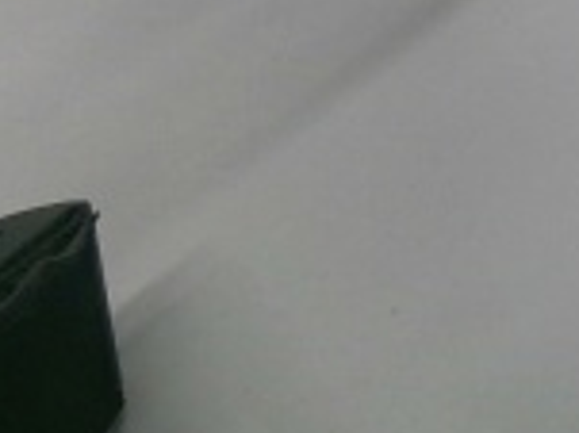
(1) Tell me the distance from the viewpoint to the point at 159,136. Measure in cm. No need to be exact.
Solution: Around 12 centimetres.
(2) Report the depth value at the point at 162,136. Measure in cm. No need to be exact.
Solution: It's roughly 12 centimetres from the lens.
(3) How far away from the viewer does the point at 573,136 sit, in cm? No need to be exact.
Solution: About 11 centimetres.
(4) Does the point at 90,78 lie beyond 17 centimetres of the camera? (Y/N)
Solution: N.
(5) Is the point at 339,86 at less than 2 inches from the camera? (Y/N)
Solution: N.
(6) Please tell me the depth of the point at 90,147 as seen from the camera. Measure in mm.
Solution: Around 117 millimetres.
